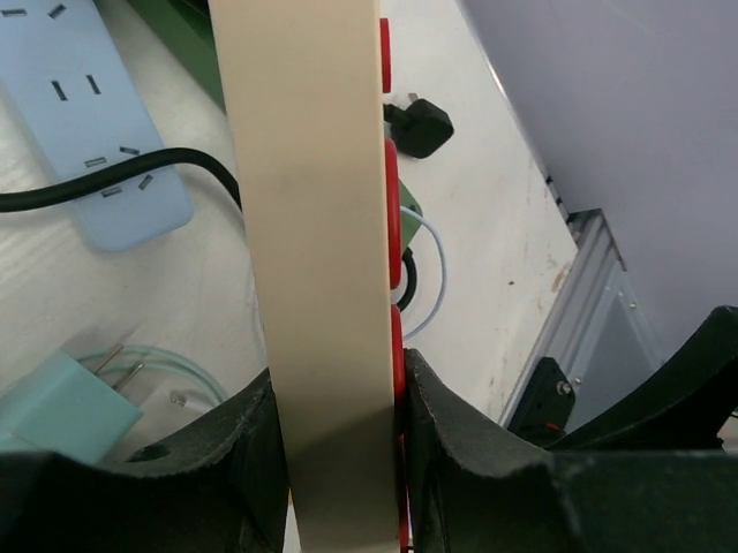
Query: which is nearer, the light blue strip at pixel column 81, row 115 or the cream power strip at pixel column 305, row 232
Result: The cream power strip.
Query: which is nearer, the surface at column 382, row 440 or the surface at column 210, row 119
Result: The surface at column 382, row 440.
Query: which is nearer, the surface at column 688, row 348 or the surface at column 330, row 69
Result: The surface at column 330, row 69.
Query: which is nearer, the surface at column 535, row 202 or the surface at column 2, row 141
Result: The surface at column 2, row 141.
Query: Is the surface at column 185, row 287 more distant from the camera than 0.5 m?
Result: No.
